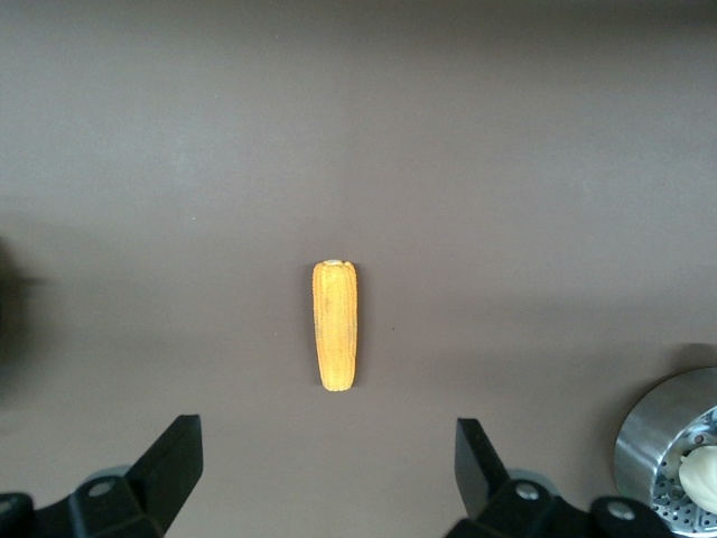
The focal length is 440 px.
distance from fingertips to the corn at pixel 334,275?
roughly 32.9 cm
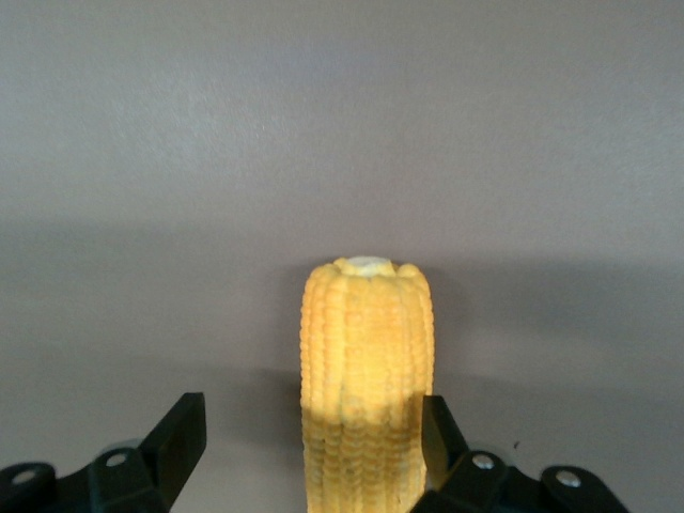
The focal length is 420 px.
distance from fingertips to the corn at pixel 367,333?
roughly 4.5 cm
